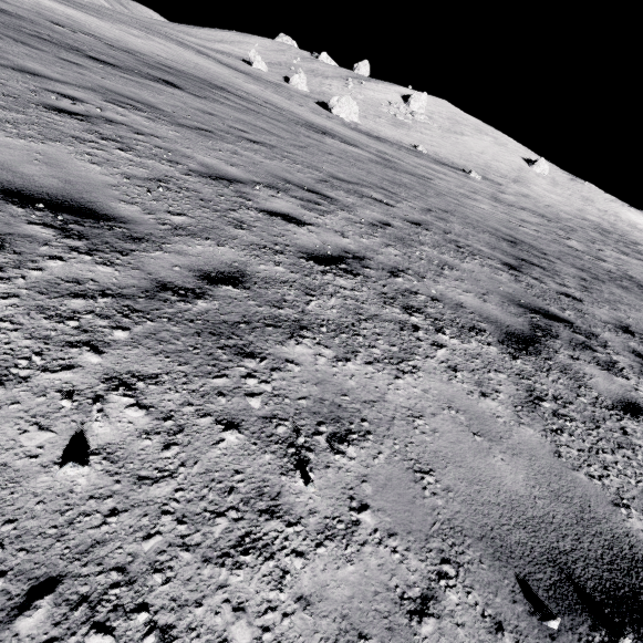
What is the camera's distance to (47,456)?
1.19 m

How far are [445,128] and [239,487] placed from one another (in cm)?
6917

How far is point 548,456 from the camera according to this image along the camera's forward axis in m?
2.21

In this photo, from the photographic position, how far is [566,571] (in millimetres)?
1551

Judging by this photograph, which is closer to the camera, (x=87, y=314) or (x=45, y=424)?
(x=45, y=424)

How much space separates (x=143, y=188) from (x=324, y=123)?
23.1 m

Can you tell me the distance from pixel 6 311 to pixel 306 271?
6.85 ft

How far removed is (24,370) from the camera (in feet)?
4.64

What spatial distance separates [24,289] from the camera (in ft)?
5.76

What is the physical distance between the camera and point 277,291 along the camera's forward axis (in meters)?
2.68

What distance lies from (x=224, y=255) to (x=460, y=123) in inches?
2988

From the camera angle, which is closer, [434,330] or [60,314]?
[60,314]

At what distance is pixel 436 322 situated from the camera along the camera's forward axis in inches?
130

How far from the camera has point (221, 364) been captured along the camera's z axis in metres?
1.81

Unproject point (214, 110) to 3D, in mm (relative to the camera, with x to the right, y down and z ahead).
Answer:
(-3034, -5958, 9902)

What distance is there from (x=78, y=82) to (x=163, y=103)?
1.79 meters

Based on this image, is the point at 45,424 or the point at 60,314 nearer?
the point at 45,424

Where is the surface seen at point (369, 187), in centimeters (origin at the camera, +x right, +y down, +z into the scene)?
(117, -331, 874)

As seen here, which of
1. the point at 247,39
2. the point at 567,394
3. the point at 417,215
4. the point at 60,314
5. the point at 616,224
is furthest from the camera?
the point at 247,39

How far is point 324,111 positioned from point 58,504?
4225 centimetres

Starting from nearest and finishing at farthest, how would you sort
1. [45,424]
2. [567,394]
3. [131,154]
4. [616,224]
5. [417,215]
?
[45,424] → [567,394] → [131,154] → [417,215] → [616,224]

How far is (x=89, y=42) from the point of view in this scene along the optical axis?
475 inches

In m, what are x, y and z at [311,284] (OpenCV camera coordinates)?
(-0.09, -0.31, 2.99)
